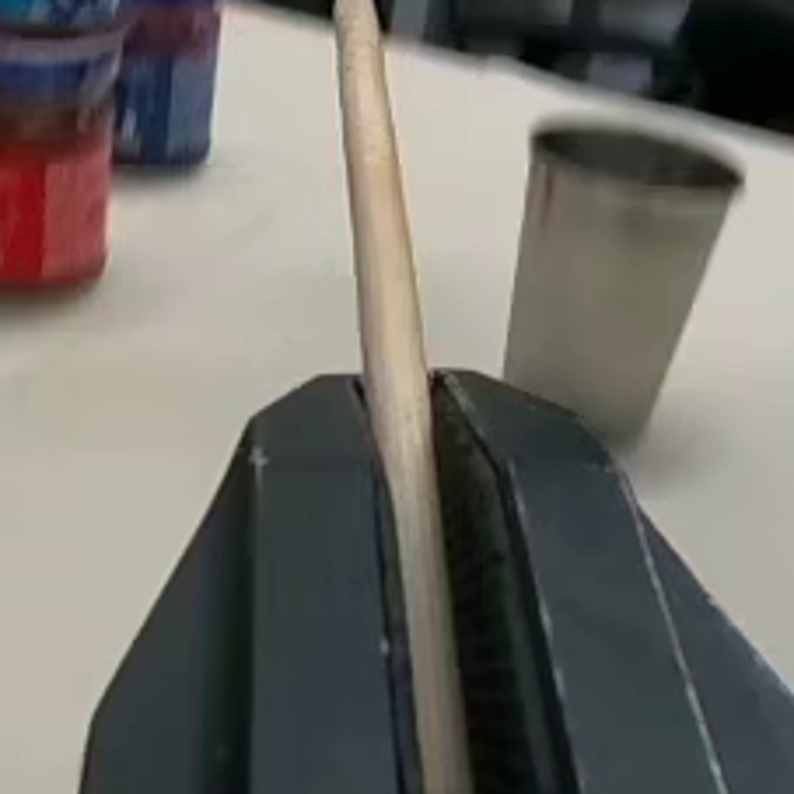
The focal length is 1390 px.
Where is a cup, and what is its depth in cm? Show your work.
Pixel: (620, 278)
Edges: (519, 241), (691, 309)
Size in pixels = sqrt((691 - 519)^2 + (309 - 241)^2) = 185 px
Real size ≈ 5.4 cm
Depth = focal length * real size / size in pixels = 1390 * 5.4 / 185 = 40.6 cm
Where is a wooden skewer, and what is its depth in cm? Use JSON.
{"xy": [393, 365], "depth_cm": 9.7}
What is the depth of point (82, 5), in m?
0.404
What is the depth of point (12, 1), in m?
0.396
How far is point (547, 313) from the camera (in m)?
0.403
